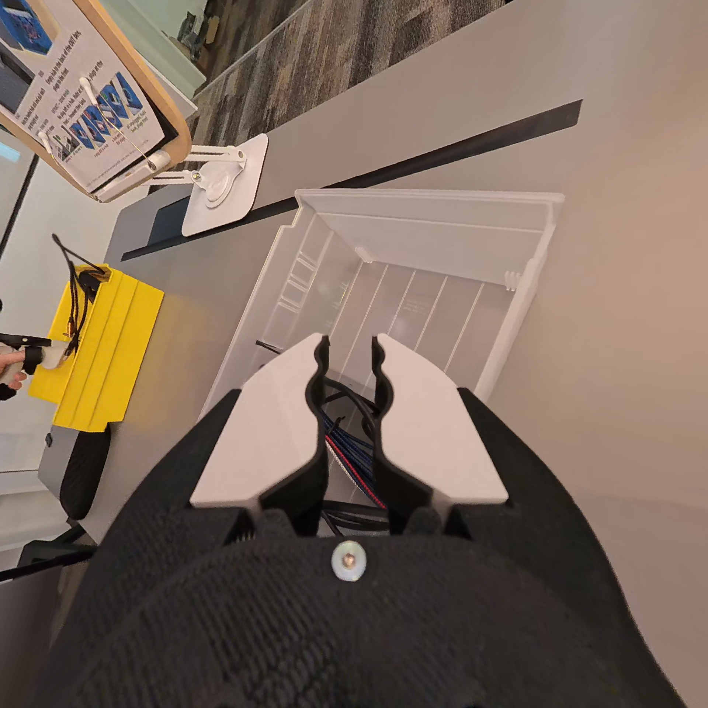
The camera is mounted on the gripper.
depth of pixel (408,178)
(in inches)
13.2 in
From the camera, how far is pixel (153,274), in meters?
0.652 m
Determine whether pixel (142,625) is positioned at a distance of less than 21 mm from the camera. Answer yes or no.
No
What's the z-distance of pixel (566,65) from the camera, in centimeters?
26.7 cm
